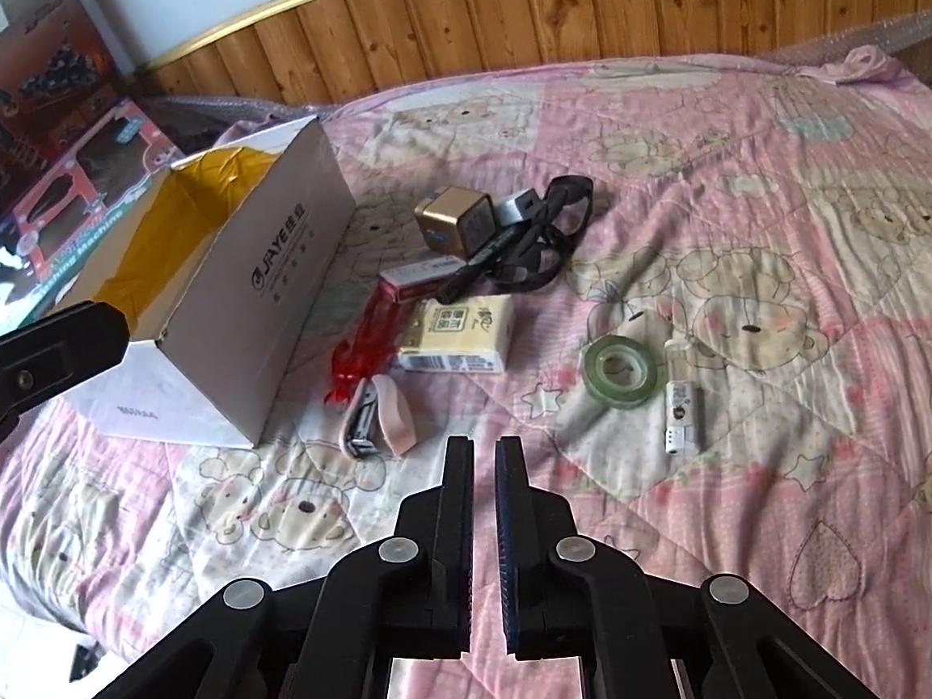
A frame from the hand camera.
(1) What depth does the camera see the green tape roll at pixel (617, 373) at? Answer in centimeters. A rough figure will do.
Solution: 32 centimeters
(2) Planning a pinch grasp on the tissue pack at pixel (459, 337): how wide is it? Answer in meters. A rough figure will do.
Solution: 0.05 meters
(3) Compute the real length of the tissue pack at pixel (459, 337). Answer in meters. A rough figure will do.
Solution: 0.08 meters
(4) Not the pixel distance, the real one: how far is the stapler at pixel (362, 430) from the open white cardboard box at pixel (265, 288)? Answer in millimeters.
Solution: 145 millimeters
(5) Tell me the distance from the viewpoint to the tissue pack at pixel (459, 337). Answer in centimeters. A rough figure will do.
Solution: 34 centimeters
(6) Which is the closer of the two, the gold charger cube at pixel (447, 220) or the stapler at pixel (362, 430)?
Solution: The stapler
